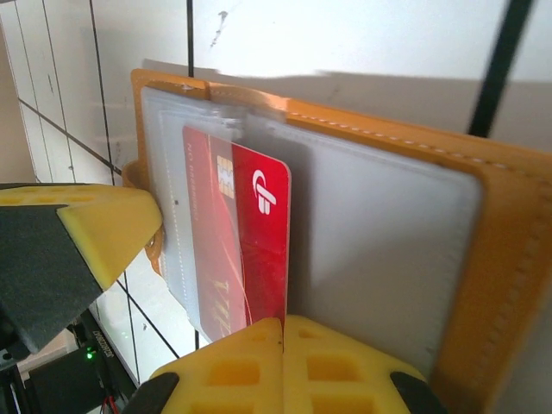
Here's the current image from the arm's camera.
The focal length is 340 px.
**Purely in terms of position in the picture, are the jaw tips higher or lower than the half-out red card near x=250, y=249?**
The jaw tips are lower in the picture.

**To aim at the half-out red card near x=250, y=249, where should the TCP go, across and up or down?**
The move is 9 mm left and 20 mm up.

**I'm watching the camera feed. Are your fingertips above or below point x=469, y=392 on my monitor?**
The fingertips appear above point x=469, y=392 in the photo.

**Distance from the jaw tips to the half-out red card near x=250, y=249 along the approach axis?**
13 mm.

